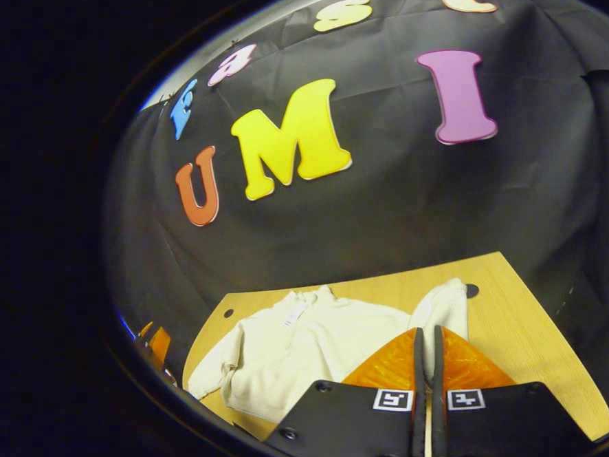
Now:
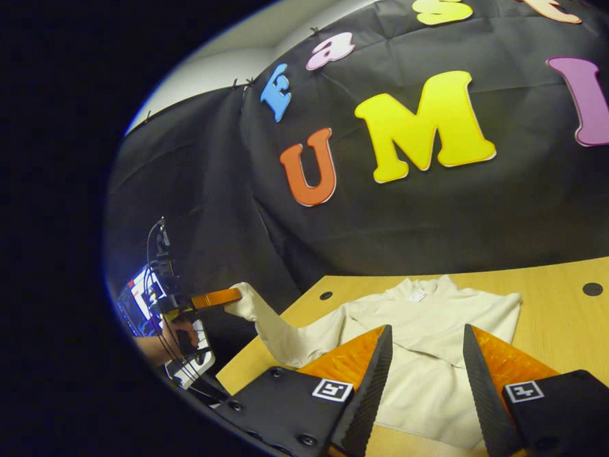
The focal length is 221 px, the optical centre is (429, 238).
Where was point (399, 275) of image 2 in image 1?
[286, 288]
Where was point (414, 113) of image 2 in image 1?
[279, 127]
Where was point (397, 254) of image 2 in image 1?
[279, 268]
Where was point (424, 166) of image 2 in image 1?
[287, 181]
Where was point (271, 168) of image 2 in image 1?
[169, 189]
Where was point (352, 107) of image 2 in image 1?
[230, 125]
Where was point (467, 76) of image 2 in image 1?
[331, 83]
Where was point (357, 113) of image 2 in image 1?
[232, 131]
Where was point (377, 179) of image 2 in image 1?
[249, 196]
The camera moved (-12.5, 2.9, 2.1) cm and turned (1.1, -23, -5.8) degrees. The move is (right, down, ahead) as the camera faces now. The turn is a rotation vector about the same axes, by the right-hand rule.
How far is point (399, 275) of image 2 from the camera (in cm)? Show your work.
Match in image 1: (286, 288)
Lens distortion: too large to triangulate
Depth ≈ 78.0 cm
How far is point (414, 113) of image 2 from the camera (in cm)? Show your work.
Match in image 1: (279, 127)
Lens distortion: too large to triangulate
Depth ≈ 50.5 cm
